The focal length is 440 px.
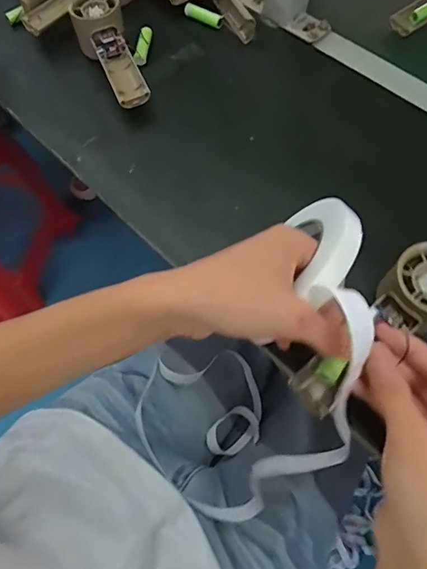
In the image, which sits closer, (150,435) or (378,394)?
(378,394)

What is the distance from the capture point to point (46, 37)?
0.49 metres

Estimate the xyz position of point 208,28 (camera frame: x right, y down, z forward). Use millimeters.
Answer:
(-6, -307, 513)

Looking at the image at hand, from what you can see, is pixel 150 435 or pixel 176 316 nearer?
pixel 176 316

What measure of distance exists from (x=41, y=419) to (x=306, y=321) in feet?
1.12

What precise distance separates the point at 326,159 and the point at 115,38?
26.5 centimetres

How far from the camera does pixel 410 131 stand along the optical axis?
0.45 m

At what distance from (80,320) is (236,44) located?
39.8 cm

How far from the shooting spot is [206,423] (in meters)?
0.54

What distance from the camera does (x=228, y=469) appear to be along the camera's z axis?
527 millimetres

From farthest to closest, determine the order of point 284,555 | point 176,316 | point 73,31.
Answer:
point 73,31 > point 284,555 > point 176,316

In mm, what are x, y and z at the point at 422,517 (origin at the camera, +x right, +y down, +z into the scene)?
(105, 117, 239)

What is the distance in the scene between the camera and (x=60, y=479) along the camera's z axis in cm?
41.1

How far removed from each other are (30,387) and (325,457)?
0.21m

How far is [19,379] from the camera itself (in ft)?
0.95

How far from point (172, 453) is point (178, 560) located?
104mm

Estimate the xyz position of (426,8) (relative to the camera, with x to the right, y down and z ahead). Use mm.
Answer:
(247, -322, 512)

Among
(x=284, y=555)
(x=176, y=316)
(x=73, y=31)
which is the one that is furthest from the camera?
(x=73, y=31)

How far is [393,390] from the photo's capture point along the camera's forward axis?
278 mm

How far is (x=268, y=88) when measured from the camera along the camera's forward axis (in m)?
0.48

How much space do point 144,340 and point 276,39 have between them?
413 mm

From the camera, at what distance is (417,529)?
23.9 centimetres

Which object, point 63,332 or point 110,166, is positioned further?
point 110,166
